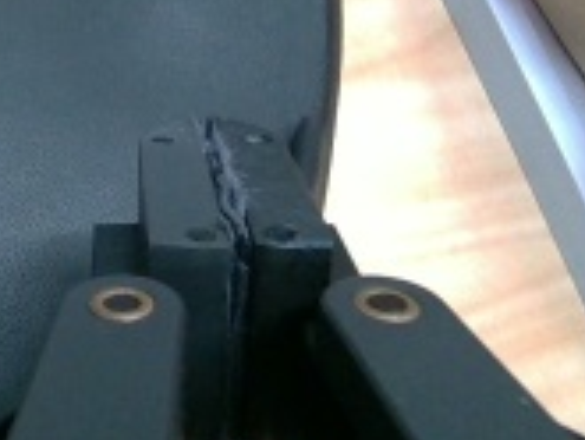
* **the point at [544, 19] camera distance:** 7.7in
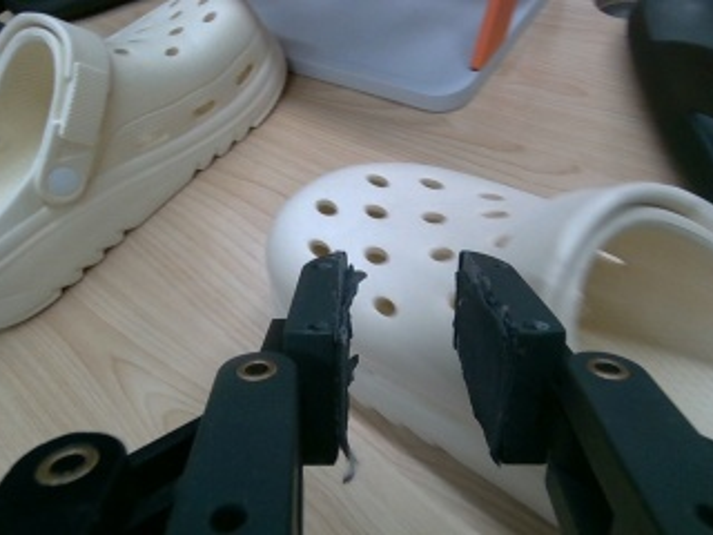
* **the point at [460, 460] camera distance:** 7.4in
